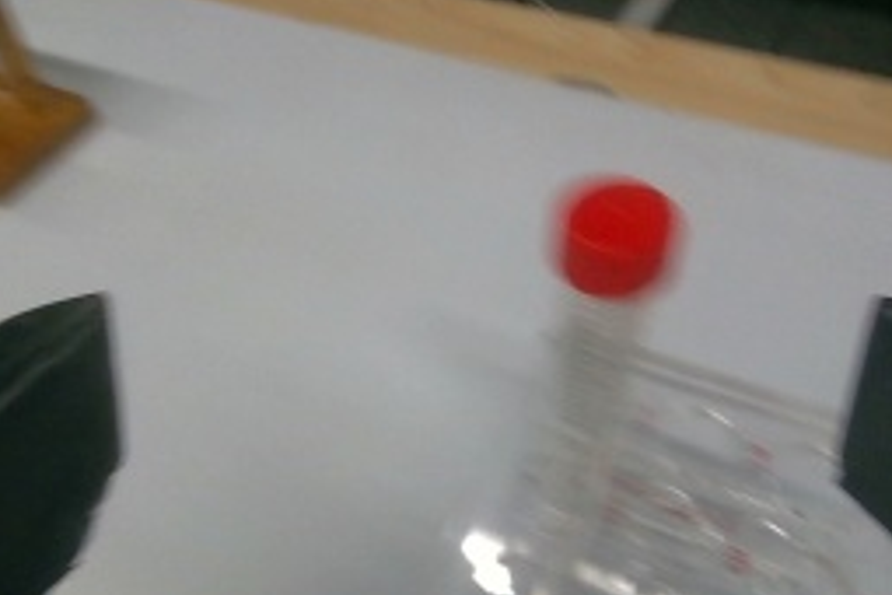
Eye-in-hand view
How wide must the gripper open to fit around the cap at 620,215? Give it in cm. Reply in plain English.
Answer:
Just about 1.8cm.
